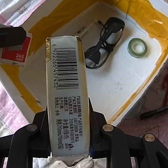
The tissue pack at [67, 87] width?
2.4 centimetres
